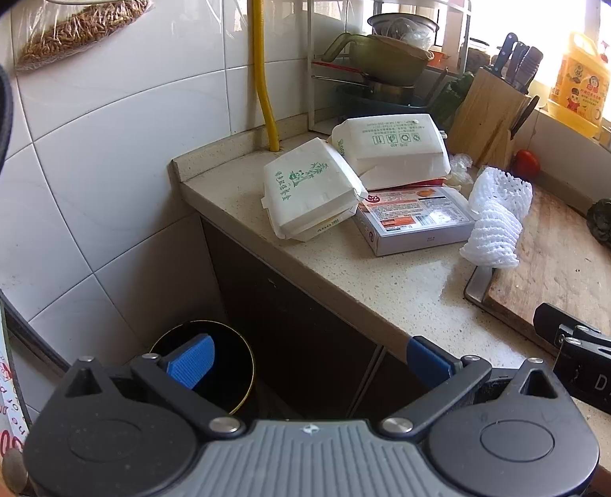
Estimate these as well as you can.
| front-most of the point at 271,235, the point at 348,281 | The point at 348,281 |
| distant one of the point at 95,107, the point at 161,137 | The point at 161,137 |
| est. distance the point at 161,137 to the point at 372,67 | 42 cm |
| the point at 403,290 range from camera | 29 cm |
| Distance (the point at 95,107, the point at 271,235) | 31 cm |
